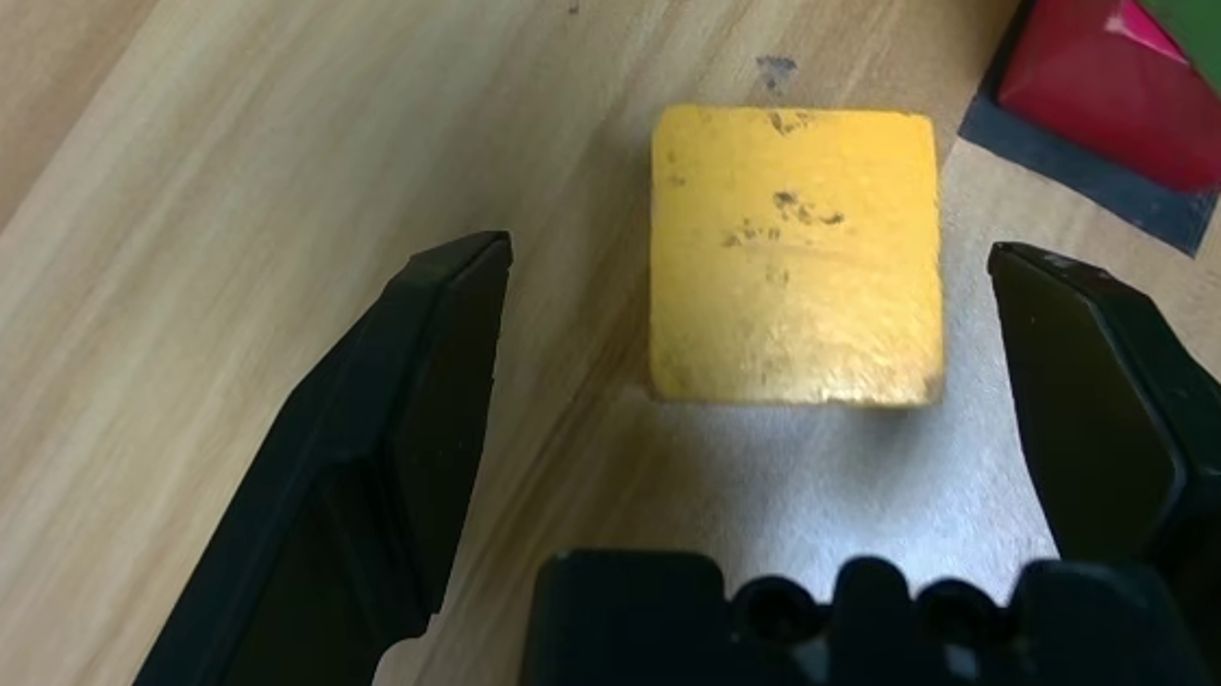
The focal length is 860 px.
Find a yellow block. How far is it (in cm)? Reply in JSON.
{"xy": [799, 253], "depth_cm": 11.2}
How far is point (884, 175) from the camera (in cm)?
11.4
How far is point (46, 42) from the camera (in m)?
0.150
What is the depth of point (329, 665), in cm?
7.3
